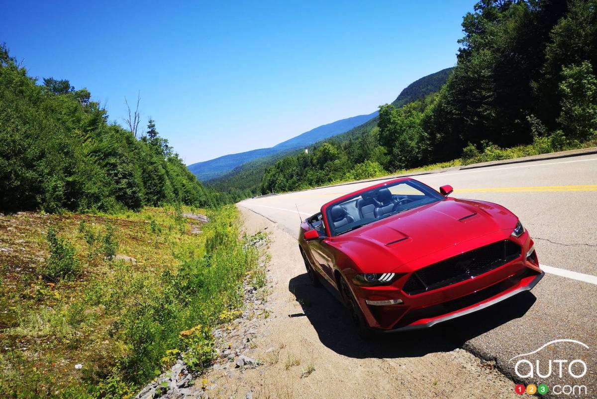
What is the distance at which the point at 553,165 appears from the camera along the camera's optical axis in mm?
11609

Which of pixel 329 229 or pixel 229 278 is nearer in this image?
pixel 329 229

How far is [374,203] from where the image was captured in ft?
17.1

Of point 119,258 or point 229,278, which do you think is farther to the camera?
point 119,258

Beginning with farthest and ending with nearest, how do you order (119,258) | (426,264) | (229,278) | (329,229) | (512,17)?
1. (512,17)
2. (119,258)
3. (229,278)
4. (329,229)
5. (426,264)

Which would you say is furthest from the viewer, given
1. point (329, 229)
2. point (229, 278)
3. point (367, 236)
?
point (229, 278)

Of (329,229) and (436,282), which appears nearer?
(436,282)

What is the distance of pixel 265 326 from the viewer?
516 centimetres

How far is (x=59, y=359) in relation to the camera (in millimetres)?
5617

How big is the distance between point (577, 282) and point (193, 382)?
14.1 feet

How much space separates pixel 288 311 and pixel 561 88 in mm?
19039

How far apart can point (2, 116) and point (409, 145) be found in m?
52.6

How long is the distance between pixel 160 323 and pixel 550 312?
596 cm

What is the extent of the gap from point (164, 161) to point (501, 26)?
47.8 m

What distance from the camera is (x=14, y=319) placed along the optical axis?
659 centimetres

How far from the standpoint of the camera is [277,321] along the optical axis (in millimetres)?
5219

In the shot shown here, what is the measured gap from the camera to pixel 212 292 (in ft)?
25.0

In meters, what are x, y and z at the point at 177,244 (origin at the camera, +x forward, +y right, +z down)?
(15.45, -5.17, 1.94)

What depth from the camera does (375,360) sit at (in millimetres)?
3438

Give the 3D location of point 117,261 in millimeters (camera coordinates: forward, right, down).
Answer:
(10969, -5505, 1878)

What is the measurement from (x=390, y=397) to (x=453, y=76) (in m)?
48.8

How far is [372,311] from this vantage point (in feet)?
11.2

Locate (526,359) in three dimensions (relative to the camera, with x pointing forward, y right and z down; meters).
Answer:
(2.78, 1.76, 1.23)
